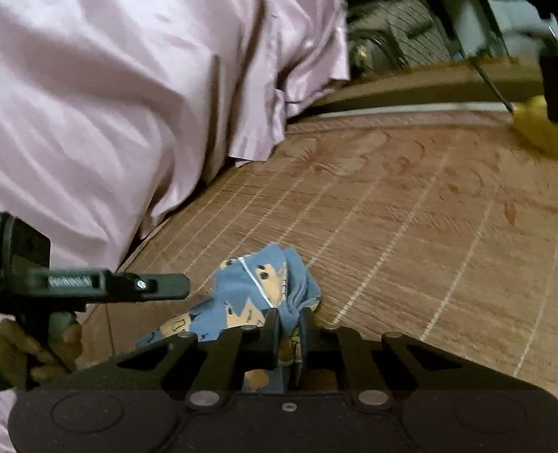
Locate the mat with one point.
(421,231)

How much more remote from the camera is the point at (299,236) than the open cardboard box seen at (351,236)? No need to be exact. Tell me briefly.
I don't see an open cardboard box.

